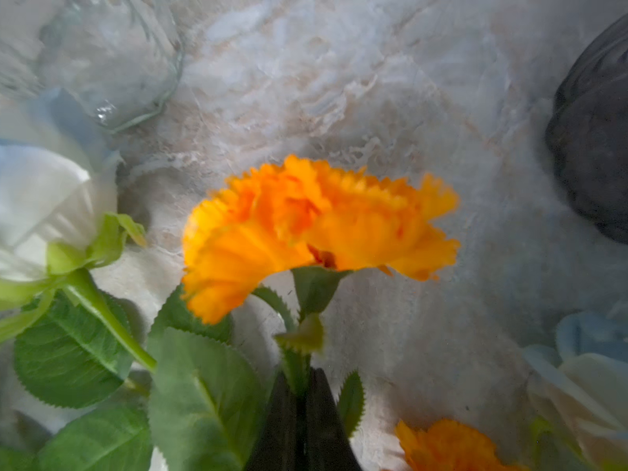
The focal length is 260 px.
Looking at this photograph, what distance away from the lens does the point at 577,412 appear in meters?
0.098

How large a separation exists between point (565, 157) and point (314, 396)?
0.142 m

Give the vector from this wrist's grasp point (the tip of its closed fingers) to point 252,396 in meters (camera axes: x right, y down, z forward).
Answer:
(-0.019, 0.010, 0.010)

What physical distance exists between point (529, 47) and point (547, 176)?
0.208 ft

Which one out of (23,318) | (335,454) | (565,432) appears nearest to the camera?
(335,454)

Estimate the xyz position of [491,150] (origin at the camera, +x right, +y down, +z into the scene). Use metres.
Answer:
(0.085, -0.038, 0.133)

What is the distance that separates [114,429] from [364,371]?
0.349 feet

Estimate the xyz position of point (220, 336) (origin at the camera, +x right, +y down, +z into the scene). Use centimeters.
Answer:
(-4.2, 4.2, 11.5)

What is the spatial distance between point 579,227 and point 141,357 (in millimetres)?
206

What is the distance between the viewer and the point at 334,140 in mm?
126

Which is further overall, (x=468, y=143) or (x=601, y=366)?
(x=468, y=143)

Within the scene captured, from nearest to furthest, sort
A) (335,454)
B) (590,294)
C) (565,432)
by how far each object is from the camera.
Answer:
(335,454)
(565,432)
(590,294)

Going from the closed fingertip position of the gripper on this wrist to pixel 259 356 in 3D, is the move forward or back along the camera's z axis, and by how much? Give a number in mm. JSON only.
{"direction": "forward", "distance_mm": 22}

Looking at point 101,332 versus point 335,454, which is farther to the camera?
point 101,332

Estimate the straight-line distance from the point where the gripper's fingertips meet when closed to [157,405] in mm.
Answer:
53

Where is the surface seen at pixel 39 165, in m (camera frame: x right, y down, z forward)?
(-0.083, -0.020, 0.074)

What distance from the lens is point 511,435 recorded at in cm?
12.5

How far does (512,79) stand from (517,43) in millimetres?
19

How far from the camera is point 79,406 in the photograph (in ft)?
0.327

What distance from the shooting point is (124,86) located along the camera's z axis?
0.382 feet

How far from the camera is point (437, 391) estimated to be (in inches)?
4.85

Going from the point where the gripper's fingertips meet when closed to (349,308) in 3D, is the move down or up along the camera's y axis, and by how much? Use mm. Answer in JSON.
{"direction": "up", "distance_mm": 19}

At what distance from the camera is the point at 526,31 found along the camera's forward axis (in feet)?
0.465

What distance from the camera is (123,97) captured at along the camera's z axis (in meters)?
0.116

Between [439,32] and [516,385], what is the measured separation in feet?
0.530

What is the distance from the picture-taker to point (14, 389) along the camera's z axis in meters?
0.109
